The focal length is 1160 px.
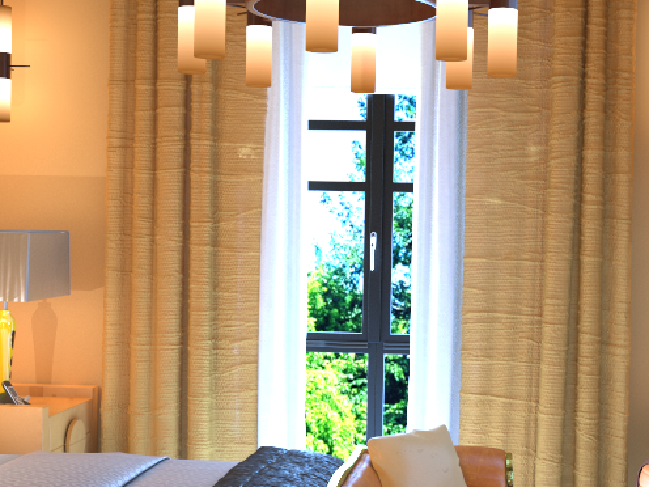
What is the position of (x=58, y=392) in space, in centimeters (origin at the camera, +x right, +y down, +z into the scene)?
(-126, 71, 561)

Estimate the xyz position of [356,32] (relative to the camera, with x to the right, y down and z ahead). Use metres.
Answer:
(0.11, -0.73, 4.00)

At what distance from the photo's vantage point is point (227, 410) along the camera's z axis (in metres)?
5.44

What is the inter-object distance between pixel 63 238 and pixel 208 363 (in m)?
0.87

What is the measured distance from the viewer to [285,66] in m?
5.42

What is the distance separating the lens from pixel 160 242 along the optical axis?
5382 mm

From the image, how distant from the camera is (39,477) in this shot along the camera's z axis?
3960 mm

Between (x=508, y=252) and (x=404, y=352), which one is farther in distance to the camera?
(x=404, y=352)

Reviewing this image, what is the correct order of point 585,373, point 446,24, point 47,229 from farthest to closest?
point 47,229
point 585,373
point 446,24

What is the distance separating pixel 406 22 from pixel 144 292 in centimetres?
218

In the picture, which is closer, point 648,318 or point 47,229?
point 648,318

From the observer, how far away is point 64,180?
5.68m

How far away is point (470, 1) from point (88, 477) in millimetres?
2045

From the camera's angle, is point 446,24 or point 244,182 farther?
point 244,182

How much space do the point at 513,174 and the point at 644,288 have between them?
813mm

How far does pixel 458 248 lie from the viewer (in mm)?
5343

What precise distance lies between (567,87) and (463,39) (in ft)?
6.79

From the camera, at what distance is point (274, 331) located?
537cm

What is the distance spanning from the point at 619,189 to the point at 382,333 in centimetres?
138

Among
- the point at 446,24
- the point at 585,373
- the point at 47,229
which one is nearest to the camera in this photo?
the point at 446,24

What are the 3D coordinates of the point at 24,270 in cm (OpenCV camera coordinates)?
(-126, 11, 499)

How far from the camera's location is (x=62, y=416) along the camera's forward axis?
5.20 m

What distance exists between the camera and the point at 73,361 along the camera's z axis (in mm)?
5686
